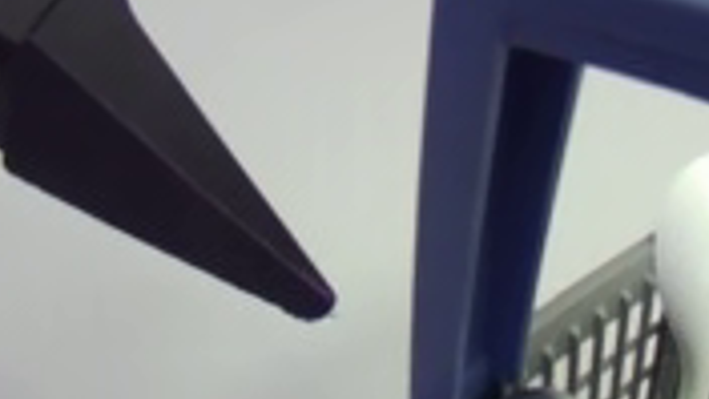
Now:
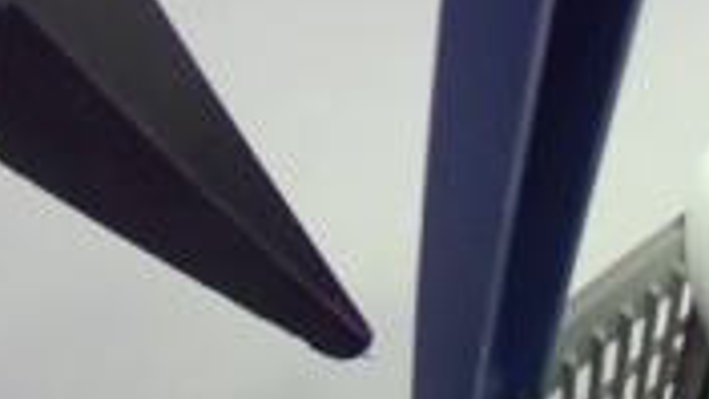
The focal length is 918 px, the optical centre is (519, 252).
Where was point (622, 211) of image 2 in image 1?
[593, 230]
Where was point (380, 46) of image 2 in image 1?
[361, 74]
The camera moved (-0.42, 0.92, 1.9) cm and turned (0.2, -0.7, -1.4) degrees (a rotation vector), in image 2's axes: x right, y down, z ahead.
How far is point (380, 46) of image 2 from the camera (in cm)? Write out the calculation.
Same point in image 1: (361, 74)
Lens distortion: small
Corrected for the turn = (361, 74) rotated by (-0.2, 0.7, 1.4) degrees = (377, 74)
Shift in y = 74 - 46 = 28 px
Pixels from centre = 74 - 252 = -178 px
Depth = (focal length · move down - pixels from centre · move ahead) / shift = (918 · 0.92 - (-178) · 1.9) / 28 = (844.56 - (-338.2)) / 28 = 1182.76 / 28 = 42.2 cm
